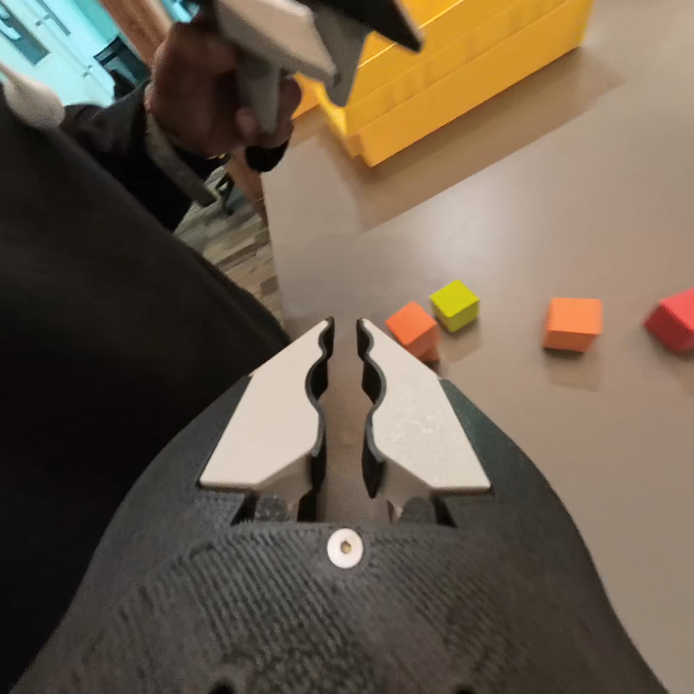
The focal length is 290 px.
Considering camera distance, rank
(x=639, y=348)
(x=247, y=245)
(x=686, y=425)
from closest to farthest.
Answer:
(x=686, y=425)
(x=639, y=348)
(x=247, y=245)

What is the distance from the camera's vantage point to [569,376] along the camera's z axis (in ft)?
0.628

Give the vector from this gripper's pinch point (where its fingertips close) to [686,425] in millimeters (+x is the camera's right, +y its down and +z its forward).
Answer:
(186, 57, 7)

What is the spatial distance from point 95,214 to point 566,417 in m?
0.305

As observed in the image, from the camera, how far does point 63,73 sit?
331.4 centimetres

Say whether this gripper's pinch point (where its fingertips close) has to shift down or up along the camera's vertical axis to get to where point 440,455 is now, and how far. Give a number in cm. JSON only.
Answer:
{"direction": "down", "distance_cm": 4.1}

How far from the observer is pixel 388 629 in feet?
0.136

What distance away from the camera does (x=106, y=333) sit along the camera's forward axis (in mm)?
141

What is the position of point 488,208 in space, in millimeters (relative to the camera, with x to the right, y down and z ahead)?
(135, -132, 278)

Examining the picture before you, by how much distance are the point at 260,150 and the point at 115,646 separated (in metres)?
0.276

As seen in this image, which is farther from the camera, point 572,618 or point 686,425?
point 686,425

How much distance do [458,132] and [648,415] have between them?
34.3 centimetres

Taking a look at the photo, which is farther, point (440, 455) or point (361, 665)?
point (440, 455)

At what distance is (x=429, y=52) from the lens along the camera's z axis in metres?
0.289

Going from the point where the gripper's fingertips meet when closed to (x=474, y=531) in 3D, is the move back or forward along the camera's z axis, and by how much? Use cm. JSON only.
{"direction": "back", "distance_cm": 9.7}

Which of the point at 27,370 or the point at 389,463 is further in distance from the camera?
the point at 27,370

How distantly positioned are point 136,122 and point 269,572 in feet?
1.054

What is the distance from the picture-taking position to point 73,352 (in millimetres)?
127

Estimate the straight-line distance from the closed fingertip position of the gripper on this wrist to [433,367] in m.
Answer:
0.106

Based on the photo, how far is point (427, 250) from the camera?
0.927 feet

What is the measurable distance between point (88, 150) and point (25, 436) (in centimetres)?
25.6

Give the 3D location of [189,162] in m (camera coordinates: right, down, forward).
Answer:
(-0.135, -0.159, 0.250)

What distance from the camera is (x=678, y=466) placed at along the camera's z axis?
0.154m

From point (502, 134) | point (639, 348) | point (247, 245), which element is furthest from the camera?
point (247, 245)

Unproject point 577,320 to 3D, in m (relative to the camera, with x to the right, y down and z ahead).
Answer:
(0.143, -0.017, 0.180)

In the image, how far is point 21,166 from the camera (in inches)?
5.60

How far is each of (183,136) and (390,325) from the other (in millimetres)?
219
